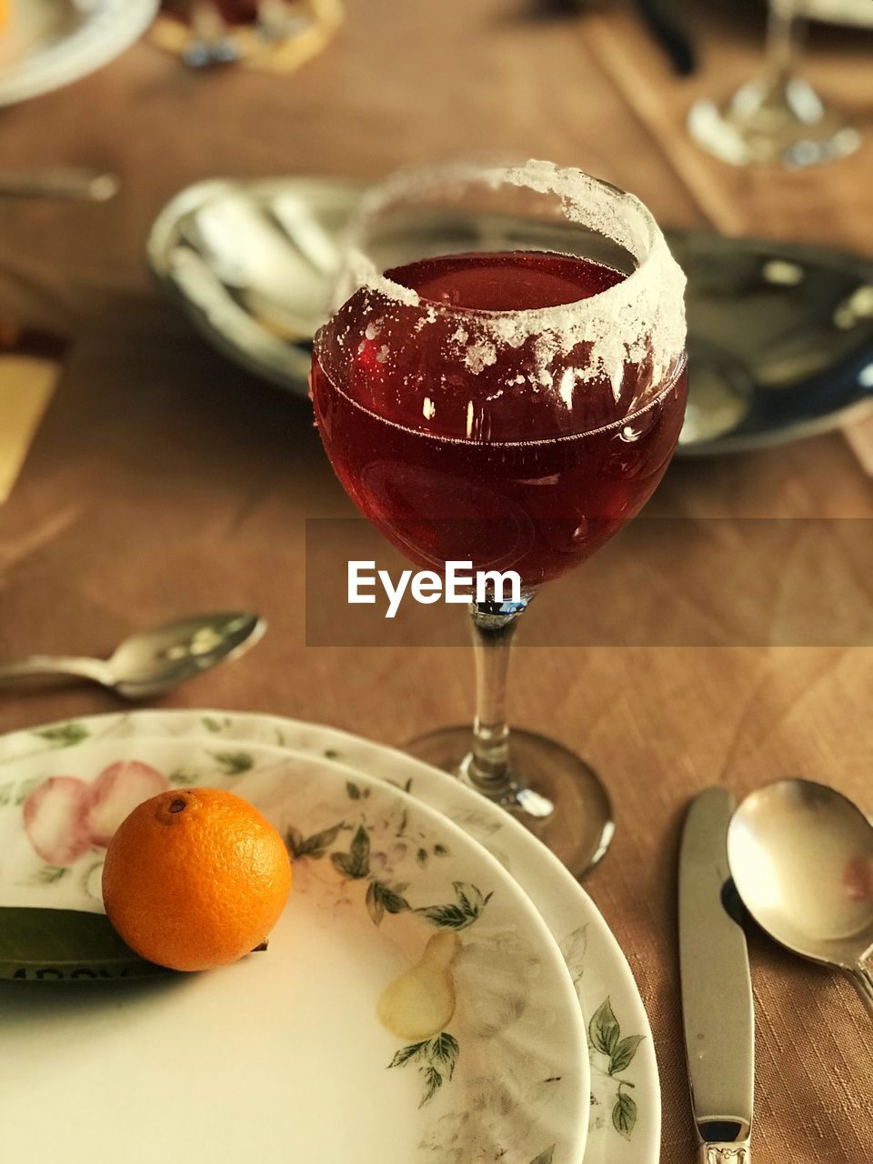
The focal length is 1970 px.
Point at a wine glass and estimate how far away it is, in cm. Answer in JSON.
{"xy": [503, 418], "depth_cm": 43.4}
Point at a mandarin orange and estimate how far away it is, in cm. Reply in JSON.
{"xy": [195, 879], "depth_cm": 42.9}
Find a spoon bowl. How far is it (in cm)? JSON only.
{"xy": [179, 651], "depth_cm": 54.4}
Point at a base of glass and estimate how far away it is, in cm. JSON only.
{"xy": [536, 790], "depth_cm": 51.0}
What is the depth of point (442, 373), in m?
0.43
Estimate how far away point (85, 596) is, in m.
0.57
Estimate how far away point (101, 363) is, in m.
0.67
